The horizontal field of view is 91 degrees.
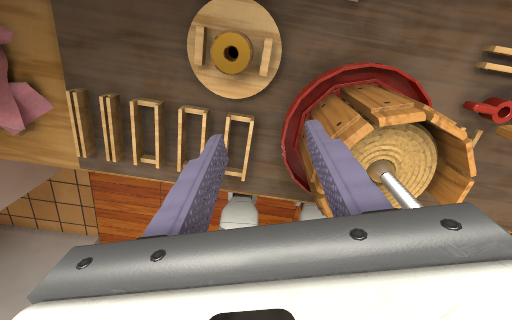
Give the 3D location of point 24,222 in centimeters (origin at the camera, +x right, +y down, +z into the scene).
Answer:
(-154.2, 41.6, 166.9)

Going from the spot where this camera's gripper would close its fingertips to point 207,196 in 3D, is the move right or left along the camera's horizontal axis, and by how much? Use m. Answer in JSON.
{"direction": "left", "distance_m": 0.035}

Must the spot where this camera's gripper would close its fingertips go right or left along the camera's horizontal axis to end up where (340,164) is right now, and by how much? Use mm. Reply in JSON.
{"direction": "right", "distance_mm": 35}

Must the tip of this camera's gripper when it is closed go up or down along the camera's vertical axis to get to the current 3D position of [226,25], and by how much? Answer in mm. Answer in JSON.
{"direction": "up", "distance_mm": 170}

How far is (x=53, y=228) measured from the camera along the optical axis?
168.6 centimetres

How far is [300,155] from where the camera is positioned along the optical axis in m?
0.385

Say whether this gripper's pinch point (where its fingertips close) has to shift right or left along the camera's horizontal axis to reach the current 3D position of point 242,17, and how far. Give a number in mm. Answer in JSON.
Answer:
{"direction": "left", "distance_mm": 26}

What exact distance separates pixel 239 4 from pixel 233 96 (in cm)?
12.3

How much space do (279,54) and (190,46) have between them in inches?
5.04

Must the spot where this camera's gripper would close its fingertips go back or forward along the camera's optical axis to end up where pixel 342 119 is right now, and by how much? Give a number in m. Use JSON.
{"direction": "forward", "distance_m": 0.068}

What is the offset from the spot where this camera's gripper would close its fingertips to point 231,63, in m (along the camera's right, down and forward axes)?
(-0.039, -0.108, 0.113)

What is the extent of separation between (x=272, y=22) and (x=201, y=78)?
5.05 inches

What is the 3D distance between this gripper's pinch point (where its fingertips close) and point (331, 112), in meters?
0.140

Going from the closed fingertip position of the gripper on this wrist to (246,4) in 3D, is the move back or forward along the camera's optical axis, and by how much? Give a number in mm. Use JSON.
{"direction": "forward", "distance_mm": 127}

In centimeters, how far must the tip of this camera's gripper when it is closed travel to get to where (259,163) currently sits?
25.3

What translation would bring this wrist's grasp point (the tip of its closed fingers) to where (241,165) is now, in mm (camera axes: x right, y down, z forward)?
(-34, 26, 255)

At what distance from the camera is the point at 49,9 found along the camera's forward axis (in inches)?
14.61

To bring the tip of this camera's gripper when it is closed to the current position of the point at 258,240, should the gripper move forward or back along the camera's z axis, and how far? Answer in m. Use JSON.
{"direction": "back", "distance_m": 0.134}

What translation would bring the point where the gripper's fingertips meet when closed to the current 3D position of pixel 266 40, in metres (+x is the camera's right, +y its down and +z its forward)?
(0.006, -0.143, 0.126)

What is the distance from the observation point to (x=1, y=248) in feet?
4.989
